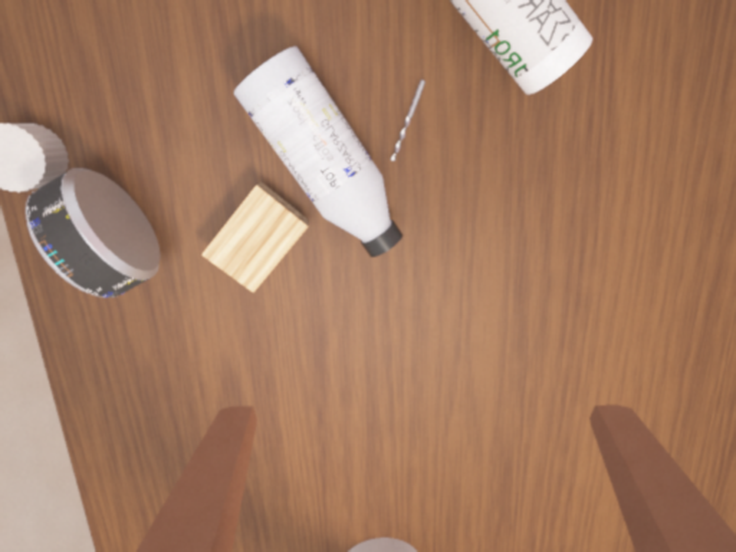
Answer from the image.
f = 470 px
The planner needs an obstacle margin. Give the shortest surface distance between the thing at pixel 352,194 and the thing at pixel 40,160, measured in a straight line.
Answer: 13.3 centimetres
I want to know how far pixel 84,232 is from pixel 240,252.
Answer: 10.3 centimetres
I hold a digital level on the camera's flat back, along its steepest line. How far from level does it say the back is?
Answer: 18 degrees
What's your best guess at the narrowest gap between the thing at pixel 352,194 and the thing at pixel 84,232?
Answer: 10.9 centimetres
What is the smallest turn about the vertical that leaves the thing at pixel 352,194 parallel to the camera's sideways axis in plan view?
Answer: 56 degrees
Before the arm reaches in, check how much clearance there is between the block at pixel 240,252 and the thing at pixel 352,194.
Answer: 1.4 centimetres
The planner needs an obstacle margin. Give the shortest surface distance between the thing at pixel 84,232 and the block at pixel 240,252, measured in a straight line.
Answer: 2.9 centimetres
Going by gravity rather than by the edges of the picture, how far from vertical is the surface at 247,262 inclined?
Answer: 90 degrees
